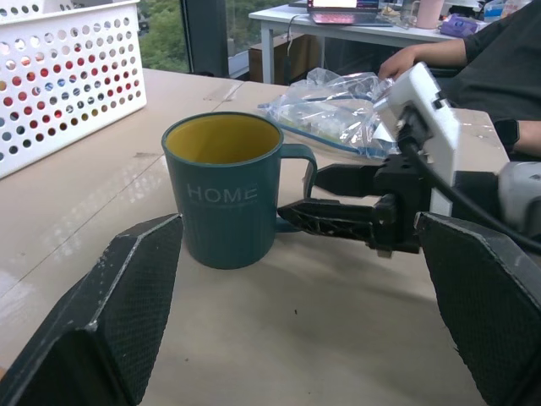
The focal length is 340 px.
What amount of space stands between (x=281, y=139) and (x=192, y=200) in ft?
0.226

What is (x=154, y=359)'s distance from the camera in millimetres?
76

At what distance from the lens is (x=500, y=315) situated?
6.5cm

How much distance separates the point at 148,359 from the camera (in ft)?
0.238

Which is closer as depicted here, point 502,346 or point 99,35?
point 502,346

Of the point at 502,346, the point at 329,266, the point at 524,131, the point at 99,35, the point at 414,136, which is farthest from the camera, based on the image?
the point at 524,131

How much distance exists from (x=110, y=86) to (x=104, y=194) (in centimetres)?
18.3

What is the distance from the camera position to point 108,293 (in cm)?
5.9

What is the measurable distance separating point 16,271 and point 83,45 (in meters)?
0.271

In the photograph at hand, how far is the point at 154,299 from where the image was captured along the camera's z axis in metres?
0.076

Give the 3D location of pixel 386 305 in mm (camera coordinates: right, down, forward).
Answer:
(76, 66, 217)

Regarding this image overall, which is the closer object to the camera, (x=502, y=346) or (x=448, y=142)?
(x=502, y=346)

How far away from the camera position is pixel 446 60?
3.082 ft

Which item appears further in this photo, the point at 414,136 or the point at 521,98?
the point at 521,98

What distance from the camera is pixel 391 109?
0.612 ft

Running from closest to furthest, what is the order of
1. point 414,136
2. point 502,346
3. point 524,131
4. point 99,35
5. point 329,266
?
point 502,346, point 414,136, point 329,266, point 99,35, point 524,131

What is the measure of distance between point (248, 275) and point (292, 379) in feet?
0.255

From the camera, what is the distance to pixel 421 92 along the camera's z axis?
17.6 cm

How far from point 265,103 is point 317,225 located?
0.323 metres

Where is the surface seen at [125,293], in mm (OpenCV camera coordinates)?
(-28, 17, 64)

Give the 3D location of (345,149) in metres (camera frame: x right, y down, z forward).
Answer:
(0.088, -0.065, 0.394)

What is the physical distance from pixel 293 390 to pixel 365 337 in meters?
0.053

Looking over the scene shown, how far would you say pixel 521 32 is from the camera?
0.850 m
